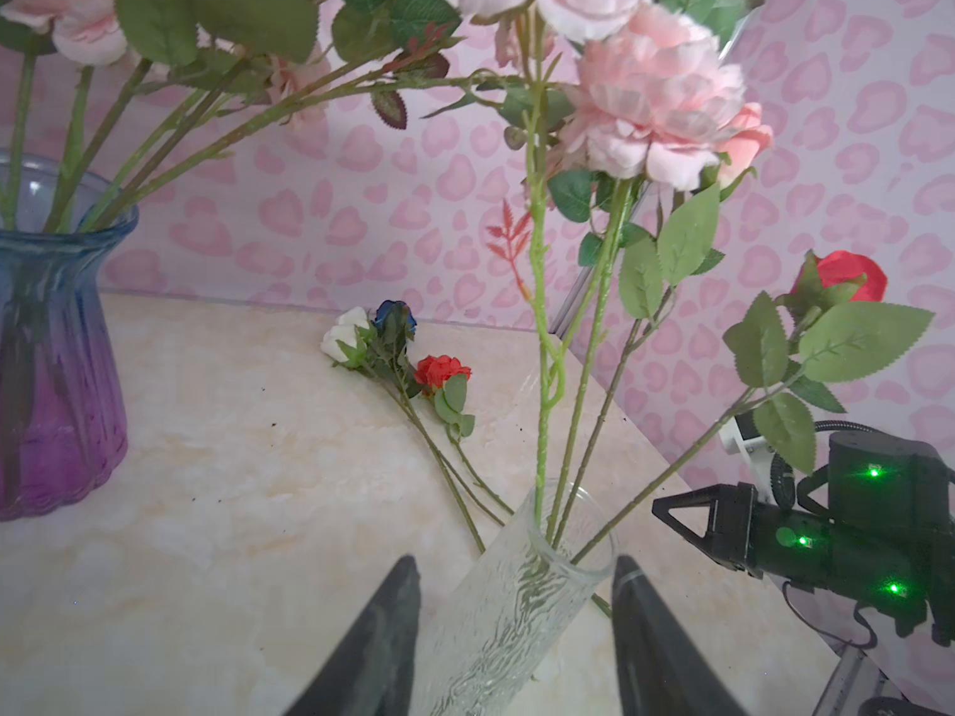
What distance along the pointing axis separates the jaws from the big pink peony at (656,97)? 116 millimeters
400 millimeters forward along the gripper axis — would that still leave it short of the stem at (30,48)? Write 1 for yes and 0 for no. 0
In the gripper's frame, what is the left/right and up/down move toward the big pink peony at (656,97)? 56 millimeters right, then 92 millimeters up
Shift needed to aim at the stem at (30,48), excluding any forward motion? 263 millimeters left, then 118 millimeters up
